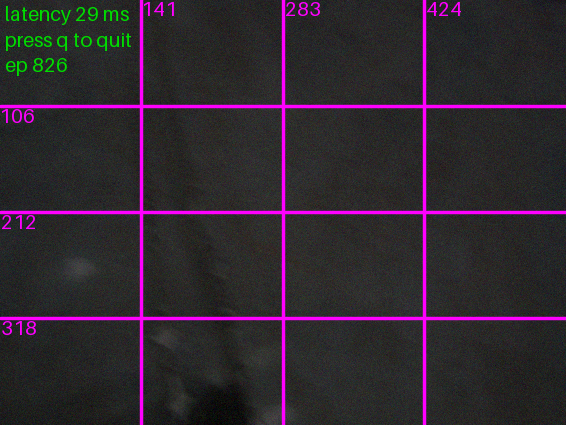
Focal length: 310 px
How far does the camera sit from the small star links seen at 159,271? Approximately 96 mm
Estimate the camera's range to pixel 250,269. Approximately 117 mm
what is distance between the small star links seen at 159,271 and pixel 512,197 Approximately 294 mm
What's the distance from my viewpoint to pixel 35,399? Approximately 67 mm
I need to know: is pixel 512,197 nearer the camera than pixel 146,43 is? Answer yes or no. No
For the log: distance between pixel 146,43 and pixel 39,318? Approximately 102 mm
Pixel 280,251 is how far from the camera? Approximately 129 mm
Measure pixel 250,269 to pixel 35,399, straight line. Approximately 75 mm
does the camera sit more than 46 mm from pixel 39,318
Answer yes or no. Yes
